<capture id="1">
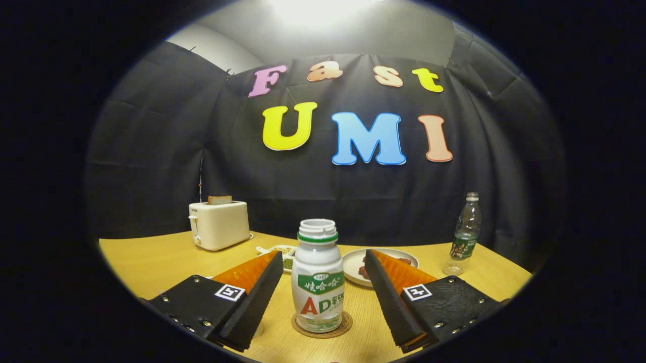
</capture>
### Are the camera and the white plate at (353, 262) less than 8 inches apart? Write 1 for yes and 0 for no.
0

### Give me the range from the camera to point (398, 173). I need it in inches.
26.0 inches.

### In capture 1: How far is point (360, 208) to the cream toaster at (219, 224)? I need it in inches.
21.3 inches.

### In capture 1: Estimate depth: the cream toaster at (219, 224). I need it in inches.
16.5 inches.

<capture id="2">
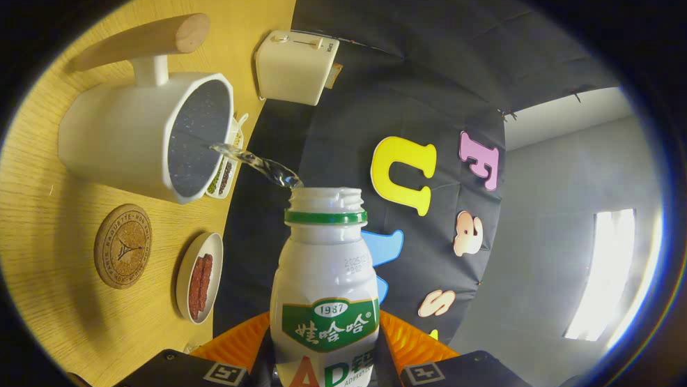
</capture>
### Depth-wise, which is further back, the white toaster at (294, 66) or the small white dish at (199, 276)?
The white toaster.

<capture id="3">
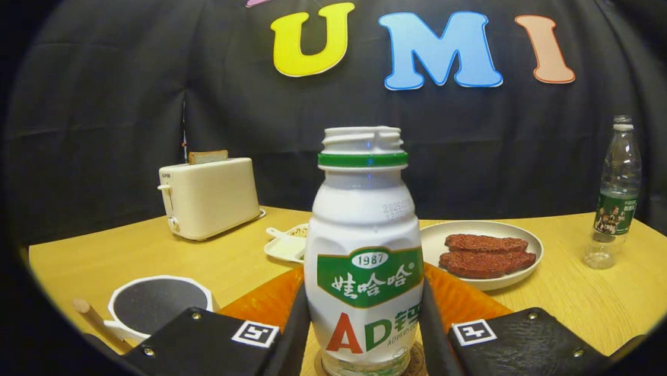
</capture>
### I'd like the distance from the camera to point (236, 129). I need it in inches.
32.4 inches.

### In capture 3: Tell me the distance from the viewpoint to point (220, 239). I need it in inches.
17.2 inches.

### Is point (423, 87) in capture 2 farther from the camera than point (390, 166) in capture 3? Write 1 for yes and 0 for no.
1

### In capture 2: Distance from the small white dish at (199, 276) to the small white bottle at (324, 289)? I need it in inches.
12.8 inches.

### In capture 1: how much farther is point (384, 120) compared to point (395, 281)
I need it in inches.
23.2 inches.

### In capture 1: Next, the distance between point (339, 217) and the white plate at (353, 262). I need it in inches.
14.0 inches.

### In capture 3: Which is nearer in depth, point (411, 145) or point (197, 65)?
Point (411, 145).

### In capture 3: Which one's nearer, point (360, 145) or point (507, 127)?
Point (360, 145).

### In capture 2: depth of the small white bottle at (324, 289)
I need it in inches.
3.5 inches.

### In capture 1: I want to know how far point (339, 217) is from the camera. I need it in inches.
27.6 inches.

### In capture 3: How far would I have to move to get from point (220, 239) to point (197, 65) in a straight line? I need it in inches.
36.7 inches.

